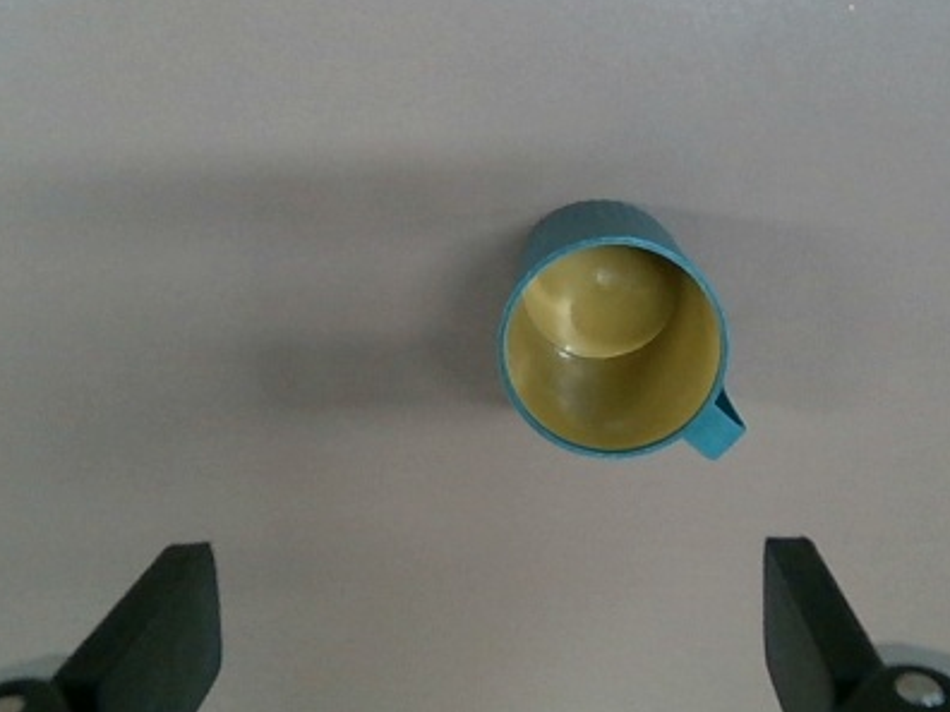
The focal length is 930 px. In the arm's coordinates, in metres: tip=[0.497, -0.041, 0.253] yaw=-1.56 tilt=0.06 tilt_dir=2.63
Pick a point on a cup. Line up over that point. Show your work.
Cup: at (612, 329)
Where the gripper would land: (539, 257)
Error right in the image ≈ 0.033 m
Error up in the image ≈ -0.033 m
Image right, in the arm's axes = (cos(yaw), sin(yaw)) = (cos(-1.56), sin(-1.56)) = (0.011, -1.000)
Image up, in the arm's axes = (-sin(yaw), cos(yaw)) = (1.000, 0.011)
Move = error right × image right + error up × image up = 0.033 × (0.011, -1.000) + (-0.033) × (1.000, 0.011) = (-0.033, -0.033) m
Goal = tip + move = (0.497, -0.041) + (-0.033, -0.033) = (0.464, -0.074) m
Distance to move = √((-0.033)² + (-0.033)²) = 0.047 m
Lined up before the move (within 0.02 m)? 0.047 ≥ 0.02, so no
